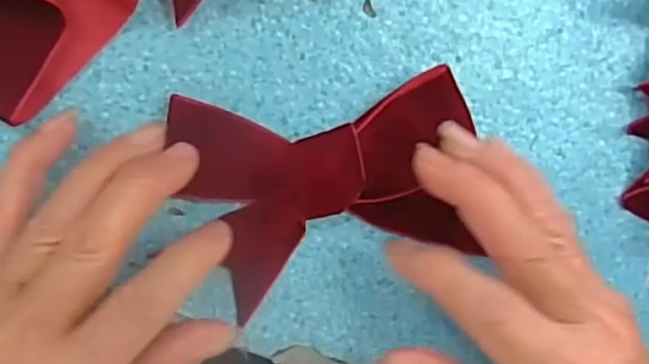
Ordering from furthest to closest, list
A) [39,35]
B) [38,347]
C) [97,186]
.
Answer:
[39,35] > [97,186] > [38,347]

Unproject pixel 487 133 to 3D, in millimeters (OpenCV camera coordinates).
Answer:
(68, -20, 277)

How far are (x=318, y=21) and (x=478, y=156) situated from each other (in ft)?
0.274

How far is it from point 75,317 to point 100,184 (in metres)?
0.043

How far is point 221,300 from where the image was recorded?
0.267m

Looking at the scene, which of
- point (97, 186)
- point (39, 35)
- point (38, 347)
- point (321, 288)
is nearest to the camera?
point (38, 347)

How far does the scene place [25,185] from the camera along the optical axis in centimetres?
23.0

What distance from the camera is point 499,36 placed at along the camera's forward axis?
27.5 centimetres

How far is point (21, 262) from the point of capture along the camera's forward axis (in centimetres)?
21.2

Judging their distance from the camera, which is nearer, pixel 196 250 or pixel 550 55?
pixel 196 250

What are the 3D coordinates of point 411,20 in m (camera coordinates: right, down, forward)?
(0.035, -0.065, 0.270)

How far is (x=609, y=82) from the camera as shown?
0.929ft

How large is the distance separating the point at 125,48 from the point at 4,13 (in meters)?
0.043

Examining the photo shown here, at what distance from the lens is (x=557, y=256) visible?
0.230 meters

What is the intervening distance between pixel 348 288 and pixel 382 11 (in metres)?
0.113

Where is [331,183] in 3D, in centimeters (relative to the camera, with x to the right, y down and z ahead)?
(0.3, 0.0, 25.8)

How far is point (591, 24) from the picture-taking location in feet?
0.918

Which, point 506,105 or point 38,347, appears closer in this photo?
point 38,347

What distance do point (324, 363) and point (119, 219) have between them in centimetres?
11.1

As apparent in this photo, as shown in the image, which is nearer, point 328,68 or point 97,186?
point 97,186

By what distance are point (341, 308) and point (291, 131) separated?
75 millimetres

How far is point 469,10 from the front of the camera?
272 mm

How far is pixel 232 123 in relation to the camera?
254 mm
